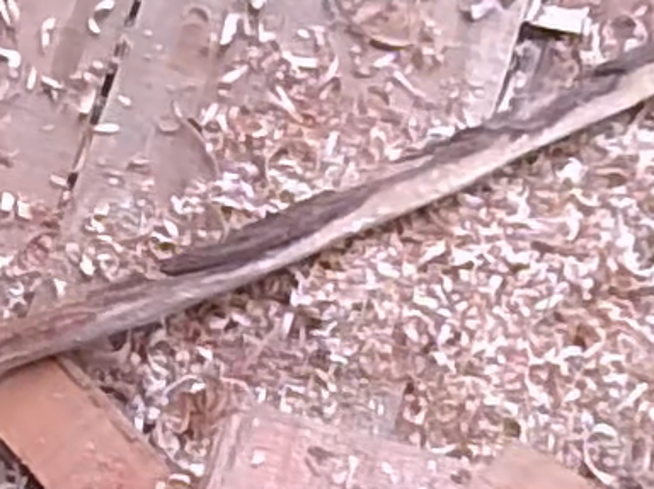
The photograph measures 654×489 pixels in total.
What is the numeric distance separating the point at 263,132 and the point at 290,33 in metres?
0.051

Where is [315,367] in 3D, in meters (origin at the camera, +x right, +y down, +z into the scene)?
(-0.005, 0.056, 0.481)

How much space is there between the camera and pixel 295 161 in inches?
19.73

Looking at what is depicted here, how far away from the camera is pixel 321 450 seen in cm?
32.7

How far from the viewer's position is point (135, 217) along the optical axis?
48.6 cm

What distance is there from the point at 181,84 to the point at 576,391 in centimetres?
23.1

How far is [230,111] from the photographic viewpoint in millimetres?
501

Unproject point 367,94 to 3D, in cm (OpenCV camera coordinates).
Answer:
(1.8, -7.1, 51.3)

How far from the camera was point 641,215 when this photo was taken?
51.4 centimetres

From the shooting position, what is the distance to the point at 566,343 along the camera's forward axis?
500mm

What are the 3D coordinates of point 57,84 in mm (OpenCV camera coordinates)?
(-129, -77, 494)

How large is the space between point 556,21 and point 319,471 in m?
0.294

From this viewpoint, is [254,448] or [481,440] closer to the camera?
[254,448]

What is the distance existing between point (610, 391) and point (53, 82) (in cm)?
29.5

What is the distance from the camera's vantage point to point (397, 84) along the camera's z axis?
51.5cm

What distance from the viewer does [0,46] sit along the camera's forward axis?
491mm

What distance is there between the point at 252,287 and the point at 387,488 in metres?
0.176

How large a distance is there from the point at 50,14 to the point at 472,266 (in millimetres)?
233

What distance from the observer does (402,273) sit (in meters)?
0.492
